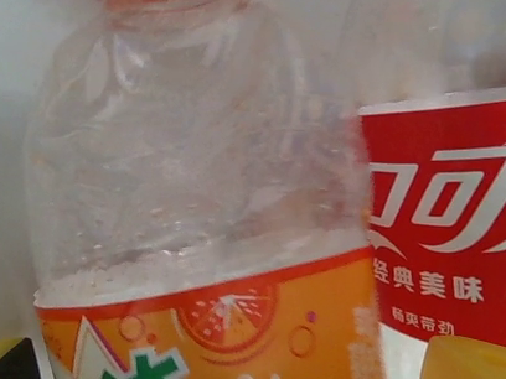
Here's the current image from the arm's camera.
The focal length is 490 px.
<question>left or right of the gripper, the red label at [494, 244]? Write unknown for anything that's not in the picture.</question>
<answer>right</answer>
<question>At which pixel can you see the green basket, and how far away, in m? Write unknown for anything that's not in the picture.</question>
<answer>unknown</answer>
